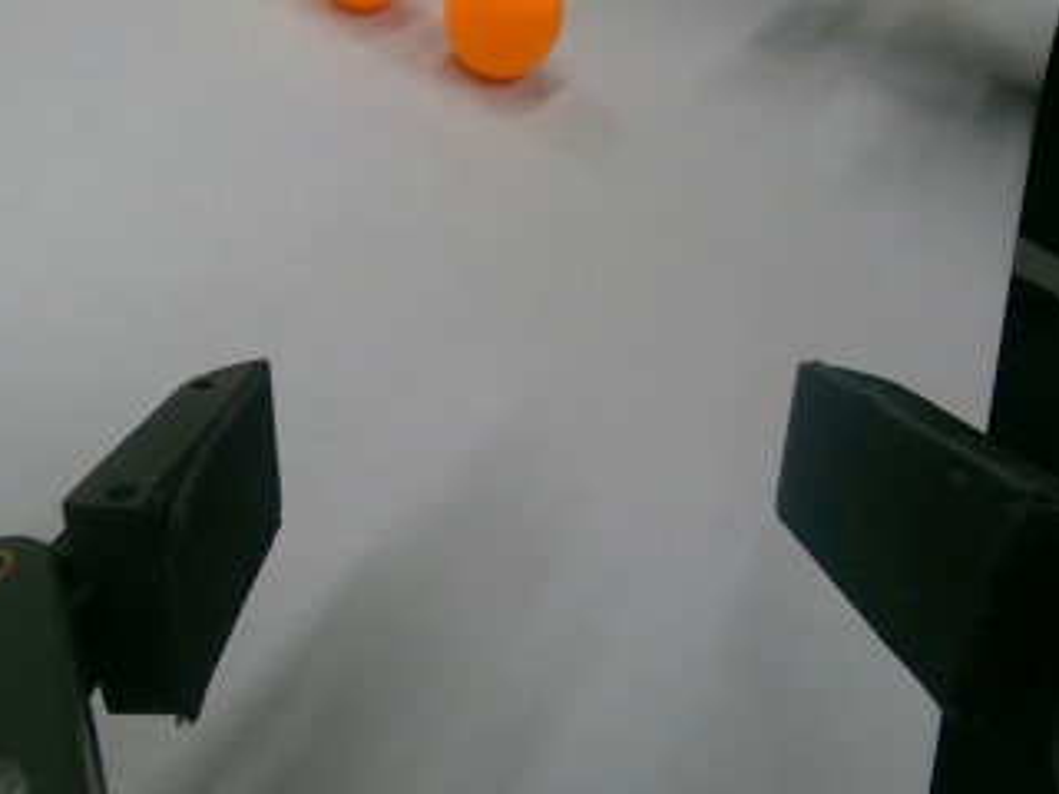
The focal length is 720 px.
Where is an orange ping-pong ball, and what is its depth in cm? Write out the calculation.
Position in the image: (501, 47)
Opposite edges: (451, 41), (554, 41)
Apparent size = 554 - 451 = 103 px
Actual size ≈ 3.4 cm
Distance = focal length · actual size / apparent size = 720 · 3.4 / 103 = 23.8 cm
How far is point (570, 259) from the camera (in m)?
0.206
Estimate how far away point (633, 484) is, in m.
0.165
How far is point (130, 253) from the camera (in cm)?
17.8
